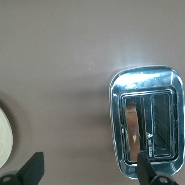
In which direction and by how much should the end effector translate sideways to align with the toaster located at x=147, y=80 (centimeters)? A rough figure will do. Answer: Right 10 centimeters
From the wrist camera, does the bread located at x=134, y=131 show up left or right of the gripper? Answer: Right
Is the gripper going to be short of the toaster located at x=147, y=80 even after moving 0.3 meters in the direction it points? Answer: No
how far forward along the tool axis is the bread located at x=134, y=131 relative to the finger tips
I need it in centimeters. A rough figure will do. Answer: 15 centimeters
